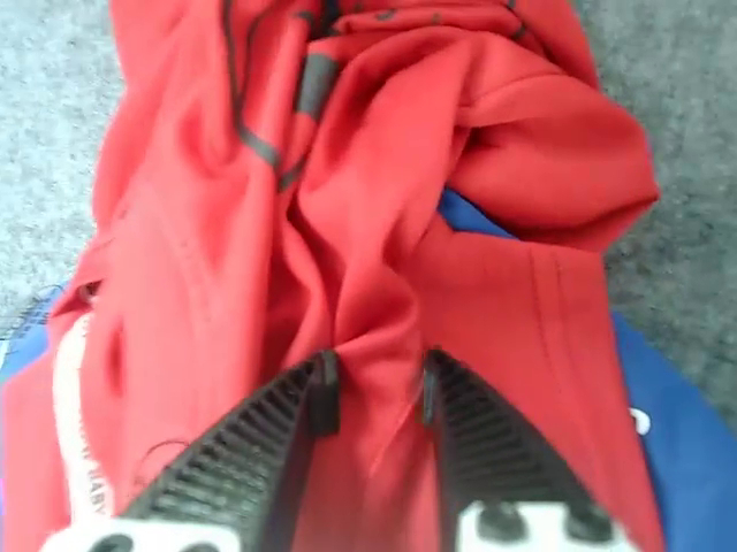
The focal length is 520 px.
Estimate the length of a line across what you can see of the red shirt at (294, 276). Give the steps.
Actual size ≈ 15.7 cm
Opposite edges: (75, 276), (603, 276)
Size in pixels = 603 - 75 = 528 px
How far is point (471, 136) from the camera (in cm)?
13.9
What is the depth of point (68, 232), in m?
0.224
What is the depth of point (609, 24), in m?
0.173
